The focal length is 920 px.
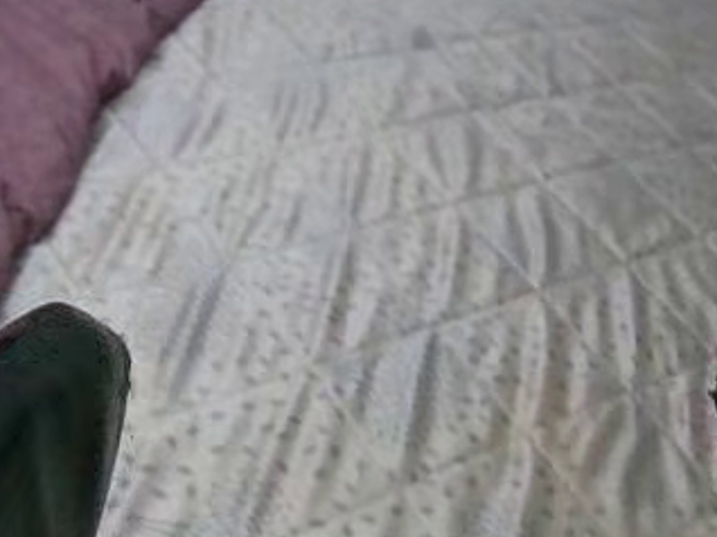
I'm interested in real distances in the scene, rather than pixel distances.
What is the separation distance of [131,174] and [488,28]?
417 mm

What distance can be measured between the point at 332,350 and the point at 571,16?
0.546 meters

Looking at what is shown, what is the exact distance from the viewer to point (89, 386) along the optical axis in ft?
0.280

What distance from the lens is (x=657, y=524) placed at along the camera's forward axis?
0.530 m

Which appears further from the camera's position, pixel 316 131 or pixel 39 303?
pixel 316 131

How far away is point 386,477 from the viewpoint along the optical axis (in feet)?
1.647

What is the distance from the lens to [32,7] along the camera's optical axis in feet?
2.185

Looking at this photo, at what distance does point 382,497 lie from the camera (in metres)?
0.492

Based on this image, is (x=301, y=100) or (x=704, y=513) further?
(x=301, y=100)

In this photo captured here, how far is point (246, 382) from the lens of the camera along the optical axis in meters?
0.521

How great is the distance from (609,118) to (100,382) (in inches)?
31.25

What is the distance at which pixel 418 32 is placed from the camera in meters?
0.842

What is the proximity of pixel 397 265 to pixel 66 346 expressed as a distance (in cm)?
53.9

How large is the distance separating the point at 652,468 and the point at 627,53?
0.501 metres

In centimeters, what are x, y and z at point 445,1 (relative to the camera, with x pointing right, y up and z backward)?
(8.4, 25.6, -89.6)

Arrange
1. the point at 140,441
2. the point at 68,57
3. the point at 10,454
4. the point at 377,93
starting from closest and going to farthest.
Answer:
the point at 10,454 < the point at 140,441 < the point at 68,57 < the point at 377,93

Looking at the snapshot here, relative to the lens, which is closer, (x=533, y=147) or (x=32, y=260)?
(x=32, y=260)

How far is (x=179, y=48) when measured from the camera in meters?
0.729

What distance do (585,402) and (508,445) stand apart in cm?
7.1

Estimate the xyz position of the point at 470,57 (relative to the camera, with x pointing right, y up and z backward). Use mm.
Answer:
(101, 189, -837)

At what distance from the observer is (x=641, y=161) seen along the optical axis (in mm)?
796

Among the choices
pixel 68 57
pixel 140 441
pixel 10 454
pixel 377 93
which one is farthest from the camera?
pixel 377 93

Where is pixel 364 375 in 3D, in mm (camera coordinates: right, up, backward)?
(4, -65, -547)
